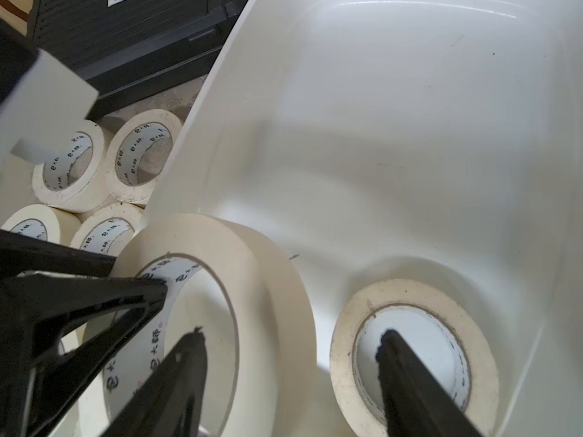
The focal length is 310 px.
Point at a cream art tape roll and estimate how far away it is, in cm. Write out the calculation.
Pixel: (70, 187)
Endpoints: (48, 204), (107, 147)
Size in pixels = √((107 − 48)² + (204 − 147)²) = 82 px
True size ≈ 10.1 cm
Depth = focal length × true size ÷ size in pixels = 310 × 10.1 ÷ 82 = 38.2 cm
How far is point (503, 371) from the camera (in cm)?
22.9
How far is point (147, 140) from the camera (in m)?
0.419
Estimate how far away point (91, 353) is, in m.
0.140
